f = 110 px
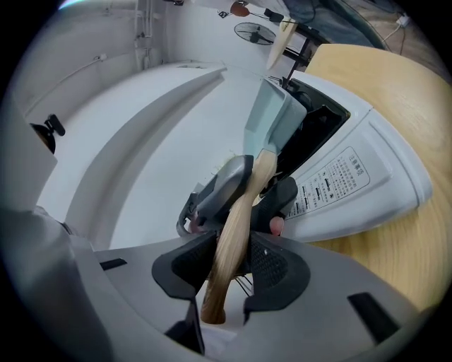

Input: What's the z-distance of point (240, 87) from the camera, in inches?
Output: The depth at point (240, 87) is 52.4 inches.
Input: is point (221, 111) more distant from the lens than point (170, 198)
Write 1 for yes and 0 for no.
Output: 1
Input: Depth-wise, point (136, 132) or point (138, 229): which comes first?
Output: Of point (136, 132) and point (138, 229), the camera is closer to point (138, 229).
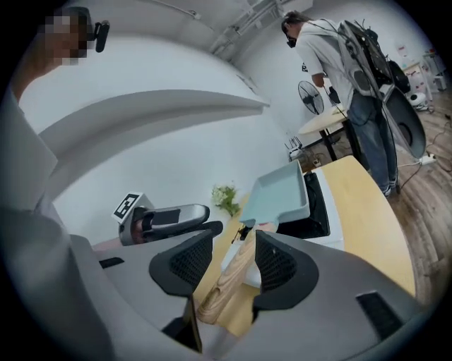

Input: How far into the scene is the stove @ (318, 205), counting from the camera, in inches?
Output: The depth at the stove @ (318, 205) is 7.2 inches.
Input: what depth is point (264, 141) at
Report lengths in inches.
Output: Point (264, 141) is at a depth of 50.9 inches.
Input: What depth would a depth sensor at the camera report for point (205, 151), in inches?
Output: Point (205, 151) has a depth from the camera of 24.5 inches.
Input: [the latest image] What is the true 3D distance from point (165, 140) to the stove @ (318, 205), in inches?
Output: The estimated distance from the stove @ (318, 205) to point (165, 140) is 25.2 inches.
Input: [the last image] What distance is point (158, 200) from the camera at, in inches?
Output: Relative to the camera, point (158, 200) sits at a depth of 14.8 inches.
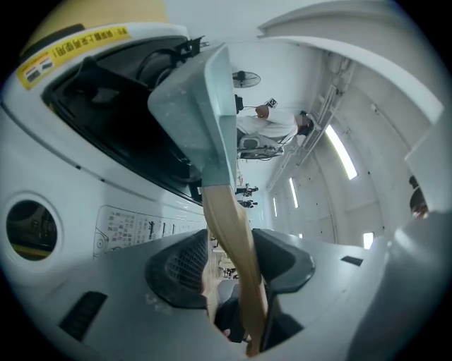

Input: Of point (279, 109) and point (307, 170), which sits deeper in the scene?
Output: Out of point (279, 109) and point (307, 170), the one further from the camera is point (307, 170).
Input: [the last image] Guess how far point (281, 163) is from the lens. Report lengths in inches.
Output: The camera sees point (281, 163) at a depth of 184.7 inches.
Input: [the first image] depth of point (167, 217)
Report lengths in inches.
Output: The distance from the camera to point (167, 217) comes out to 15.2 inches.
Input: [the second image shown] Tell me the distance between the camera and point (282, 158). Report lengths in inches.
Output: The depth of point (282, 158) is 60.8 inches.
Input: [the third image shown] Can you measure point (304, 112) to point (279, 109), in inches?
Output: Taking depth into account, point (304, 112) and point (279, 109) are 33.6 inches apart.
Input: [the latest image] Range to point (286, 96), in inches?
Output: The photo places point (286, 96) at a depth of 85.1 inches.
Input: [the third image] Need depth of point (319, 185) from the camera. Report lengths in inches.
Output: In camera coordinates, point (319, 185) has a depth of 118.5 inches.
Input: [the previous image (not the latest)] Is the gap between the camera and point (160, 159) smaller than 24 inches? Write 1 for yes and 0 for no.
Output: 1
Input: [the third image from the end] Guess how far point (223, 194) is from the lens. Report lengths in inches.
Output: Seen from the camera, point (223, 194) lies at a depth of 3.3 inches.
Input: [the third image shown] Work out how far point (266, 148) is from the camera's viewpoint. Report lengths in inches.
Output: Point (266, 148) is at a depth of 31.0 inches.
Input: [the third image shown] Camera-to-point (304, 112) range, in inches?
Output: Point (304, 112) lies at roughly 97.2 inches from the camera.
